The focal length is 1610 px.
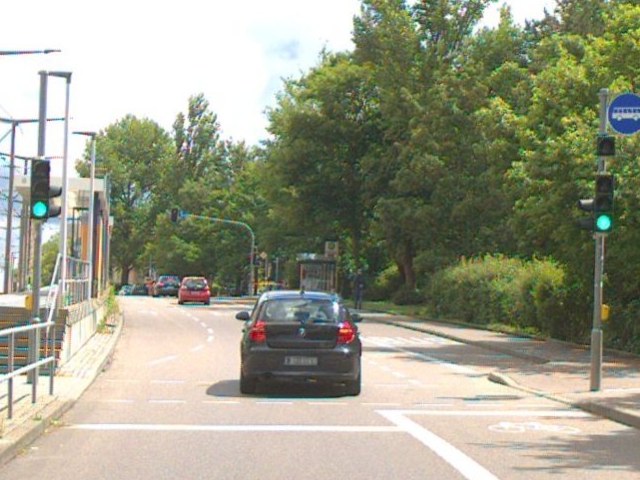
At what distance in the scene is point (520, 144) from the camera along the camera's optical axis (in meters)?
39.5

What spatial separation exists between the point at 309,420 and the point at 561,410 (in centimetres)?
367

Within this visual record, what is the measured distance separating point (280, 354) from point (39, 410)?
4.40 meters

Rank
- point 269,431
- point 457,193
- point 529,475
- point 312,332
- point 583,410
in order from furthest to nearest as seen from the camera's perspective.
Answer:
point 457,193 > point 312,332 > point 583,410 > point 269,431 > point 529,475

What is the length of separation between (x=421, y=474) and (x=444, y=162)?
54.4 meters

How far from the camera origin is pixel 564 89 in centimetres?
3571

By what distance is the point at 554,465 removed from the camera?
14007 millimetres

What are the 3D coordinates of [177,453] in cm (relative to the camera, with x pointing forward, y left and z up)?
(1452, 129, -184)

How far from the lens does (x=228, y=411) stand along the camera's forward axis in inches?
767

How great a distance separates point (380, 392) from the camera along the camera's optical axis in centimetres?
2342

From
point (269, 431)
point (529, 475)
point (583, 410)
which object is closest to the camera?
point (529, 475)

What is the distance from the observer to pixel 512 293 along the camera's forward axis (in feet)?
170

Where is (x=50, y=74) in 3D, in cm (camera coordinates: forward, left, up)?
(2308, 385, 225)

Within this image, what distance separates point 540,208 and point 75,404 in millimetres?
18280

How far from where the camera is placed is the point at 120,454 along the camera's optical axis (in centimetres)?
1451

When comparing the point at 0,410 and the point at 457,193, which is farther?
the point at 457,193

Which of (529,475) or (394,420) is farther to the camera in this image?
(394,420)

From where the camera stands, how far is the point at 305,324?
848 inches

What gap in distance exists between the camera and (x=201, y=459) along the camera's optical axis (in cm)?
1403

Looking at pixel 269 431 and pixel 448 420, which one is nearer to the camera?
pixel 269 431

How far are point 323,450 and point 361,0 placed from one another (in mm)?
66187

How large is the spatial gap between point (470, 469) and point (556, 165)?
21696 mm

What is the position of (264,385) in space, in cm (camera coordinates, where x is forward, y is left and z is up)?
(2216, 77, -192)
